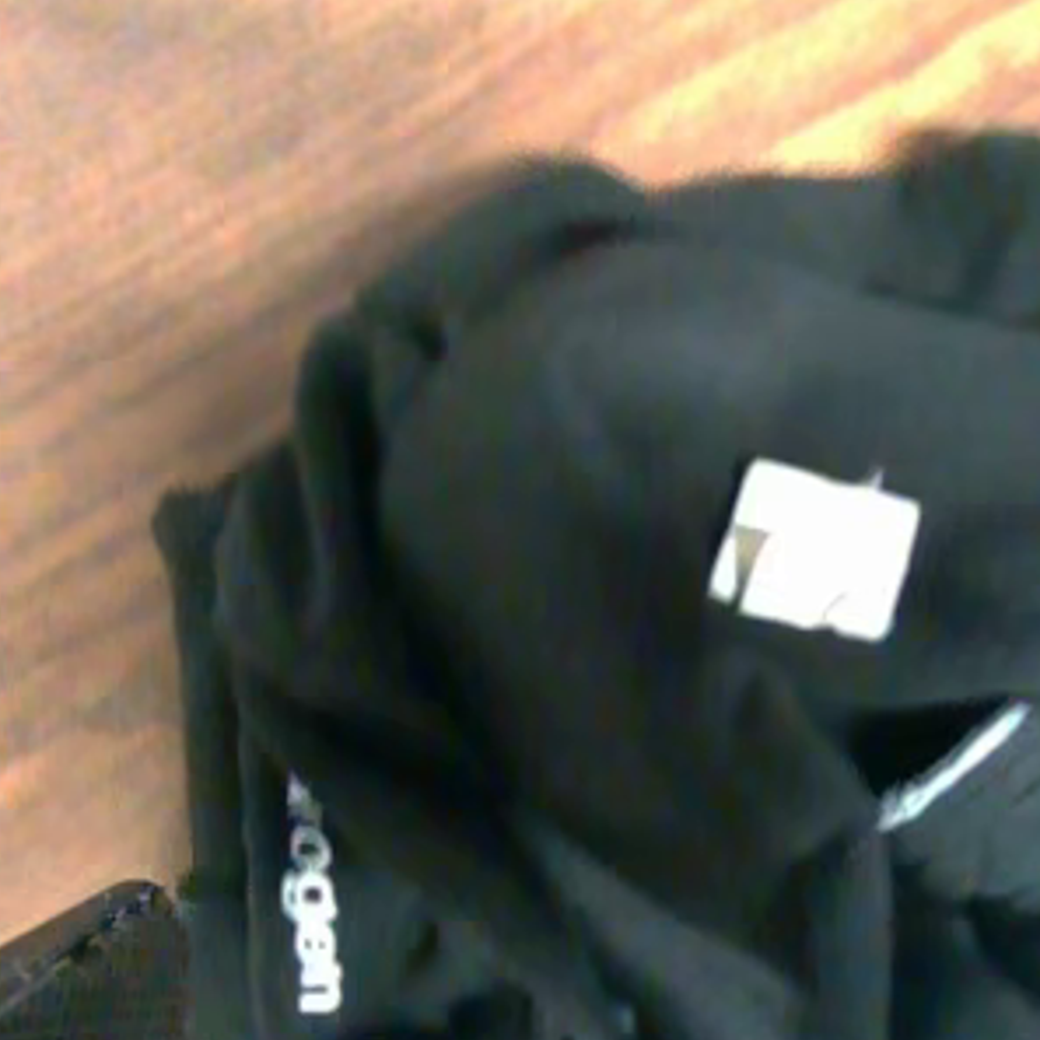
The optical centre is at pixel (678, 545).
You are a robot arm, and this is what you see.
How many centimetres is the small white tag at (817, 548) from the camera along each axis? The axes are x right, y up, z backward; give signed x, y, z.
(2.3, -0.1, -19.0)

